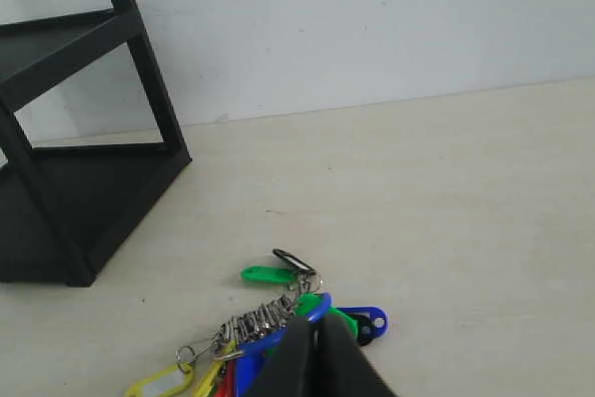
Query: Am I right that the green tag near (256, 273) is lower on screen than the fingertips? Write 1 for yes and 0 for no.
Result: 0
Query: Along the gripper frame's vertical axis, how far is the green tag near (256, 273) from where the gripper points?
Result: down: 4.5 inches
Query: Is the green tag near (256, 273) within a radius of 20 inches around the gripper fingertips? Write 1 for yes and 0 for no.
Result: 1
